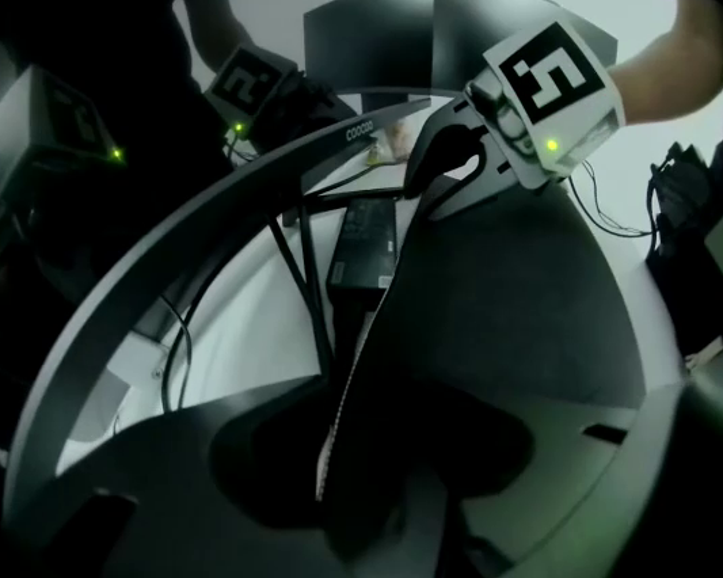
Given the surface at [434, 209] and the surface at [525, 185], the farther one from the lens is the surface at [434, 209].
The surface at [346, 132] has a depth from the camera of 0.114 m.
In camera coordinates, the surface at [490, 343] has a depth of 0.136 m.
